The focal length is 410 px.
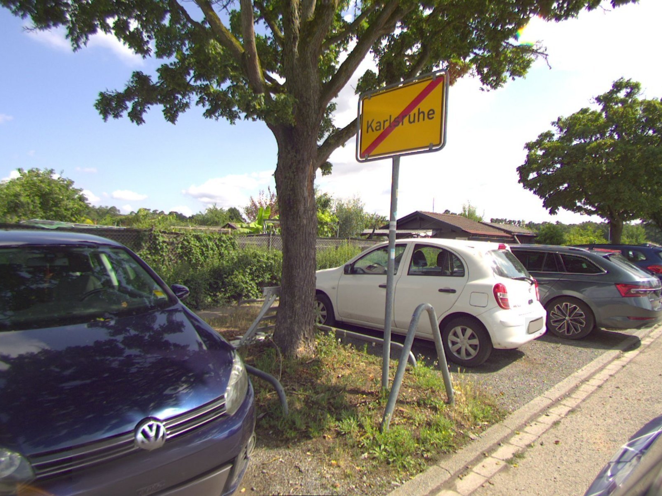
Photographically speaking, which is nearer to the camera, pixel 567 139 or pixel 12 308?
pixel 12 308

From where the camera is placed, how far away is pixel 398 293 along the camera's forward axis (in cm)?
578

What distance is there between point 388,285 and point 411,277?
37cm

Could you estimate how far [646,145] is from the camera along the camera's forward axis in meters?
13.3

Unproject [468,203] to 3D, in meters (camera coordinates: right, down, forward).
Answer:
(20.76, -6.50, 63.29)

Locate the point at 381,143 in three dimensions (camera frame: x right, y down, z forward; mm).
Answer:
(484, -968, 3983)

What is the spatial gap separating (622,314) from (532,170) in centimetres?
1037

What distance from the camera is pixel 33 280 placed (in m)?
3.97

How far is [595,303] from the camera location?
669 cm

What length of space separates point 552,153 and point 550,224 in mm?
15694

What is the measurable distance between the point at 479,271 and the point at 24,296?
16.5ft

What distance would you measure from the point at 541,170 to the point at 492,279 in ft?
42.8

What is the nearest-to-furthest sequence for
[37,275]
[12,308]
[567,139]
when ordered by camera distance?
[12,308] → [37,275] → [567,139]

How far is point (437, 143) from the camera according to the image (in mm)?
3336

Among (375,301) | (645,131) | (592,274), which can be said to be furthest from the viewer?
(645,131)

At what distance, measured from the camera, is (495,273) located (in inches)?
203

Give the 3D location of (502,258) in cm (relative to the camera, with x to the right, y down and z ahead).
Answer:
(211, 12, 520)

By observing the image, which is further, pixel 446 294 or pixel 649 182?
pixel 649 182

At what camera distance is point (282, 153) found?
4.56m

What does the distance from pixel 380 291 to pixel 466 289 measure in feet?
4.09

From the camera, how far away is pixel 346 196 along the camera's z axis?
2171 cm

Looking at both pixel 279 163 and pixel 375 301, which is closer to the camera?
pixel 279 163

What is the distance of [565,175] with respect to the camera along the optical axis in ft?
46.7
